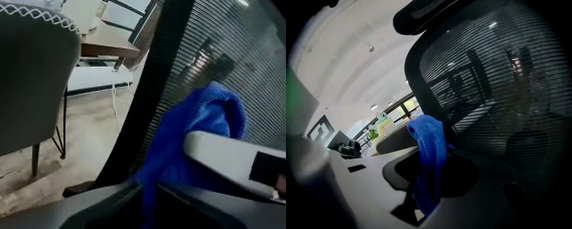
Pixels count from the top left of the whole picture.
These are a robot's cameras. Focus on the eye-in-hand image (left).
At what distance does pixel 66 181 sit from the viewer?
745 mm

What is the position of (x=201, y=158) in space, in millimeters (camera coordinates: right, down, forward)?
(46, 35, 112)

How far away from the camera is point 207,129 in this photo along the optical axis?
0.125m

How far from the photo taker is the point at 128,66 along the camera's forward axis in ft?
6.331

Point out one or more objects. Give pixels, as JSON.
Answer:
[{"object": "cloth", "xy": [194, 126]}]

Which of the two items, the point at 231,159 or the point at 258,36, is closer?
the point at 231,159

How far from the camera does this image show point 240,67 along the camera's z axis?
0.630 feet

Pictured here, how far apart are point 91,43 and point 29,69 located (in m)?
0.178

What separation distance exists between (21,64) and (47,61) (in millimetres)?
33

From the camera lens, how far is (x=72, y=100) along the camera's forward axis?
1.169 m

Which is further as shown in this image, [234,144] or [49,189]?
[49,189]

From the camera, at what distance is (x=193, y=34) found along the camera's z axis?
0.539ft

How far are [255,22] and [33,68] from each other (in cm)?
30.5

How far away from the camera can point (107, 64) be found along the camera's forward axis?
67.26 inches

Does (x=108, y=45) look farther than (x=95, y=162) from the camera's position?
No

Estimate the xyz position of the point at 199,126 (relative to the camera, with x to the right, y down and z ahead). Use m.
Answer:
(0.048, 0.010, 0.124)

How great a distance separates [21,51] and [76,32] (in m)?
0.065

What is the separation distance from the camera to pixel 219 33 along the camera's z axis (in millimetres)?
169
